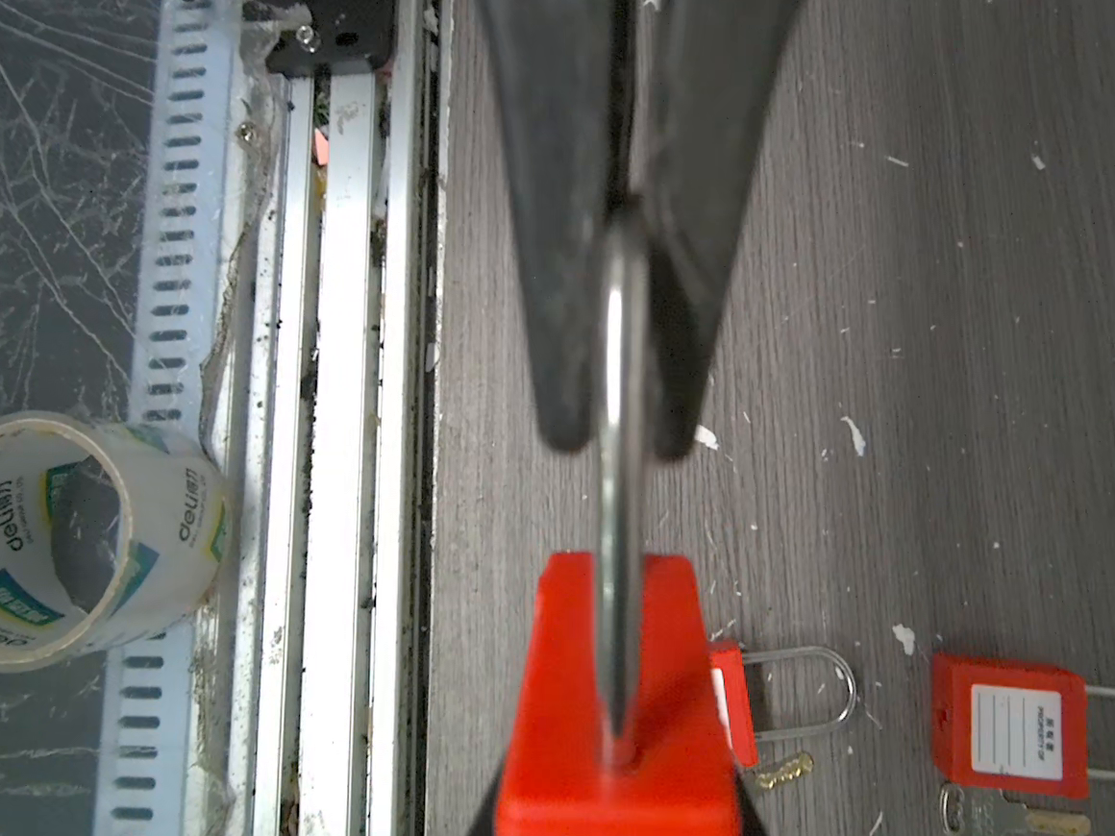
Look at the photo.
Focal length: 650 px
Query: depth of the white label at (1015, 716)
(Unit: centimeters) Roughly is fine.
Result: 23
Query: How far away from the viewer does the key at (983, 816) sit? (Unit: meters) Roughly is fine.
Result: 0.24
